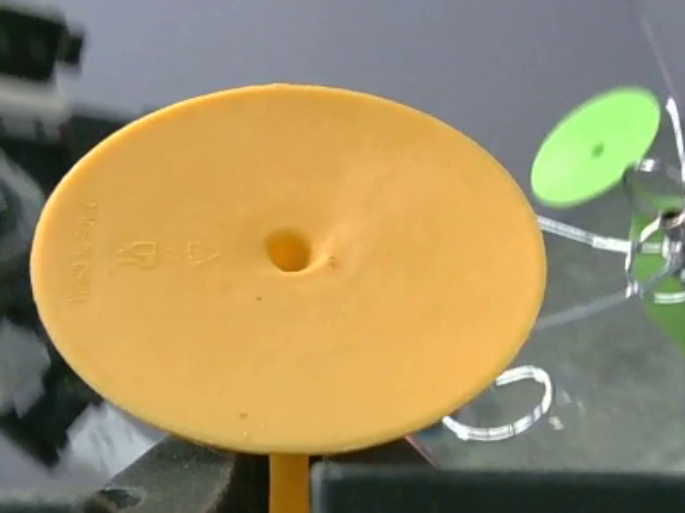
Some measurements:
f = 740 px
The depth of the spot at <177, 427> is 3.4in.
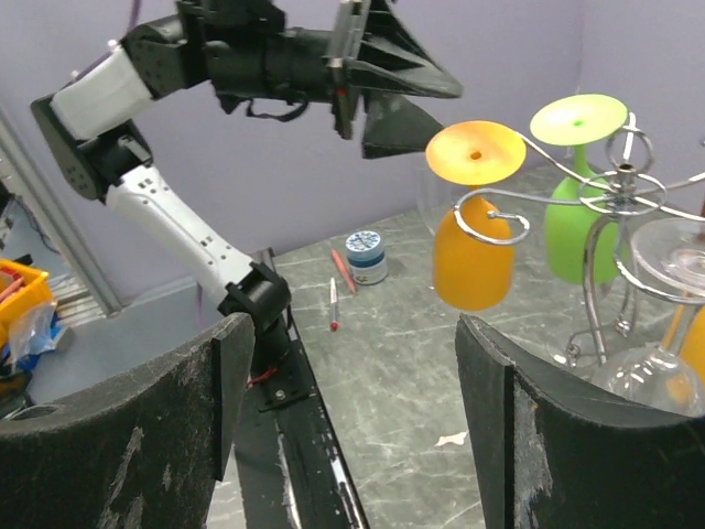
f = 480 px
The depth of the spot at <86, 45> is 26.8in.
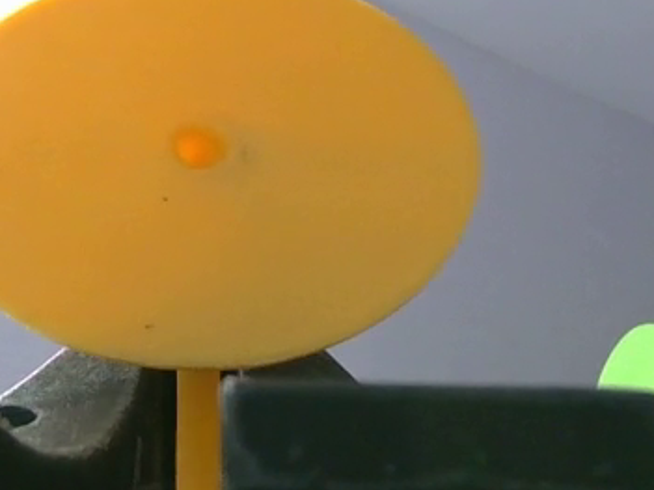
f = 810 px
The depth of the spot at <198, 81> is 4.1in.
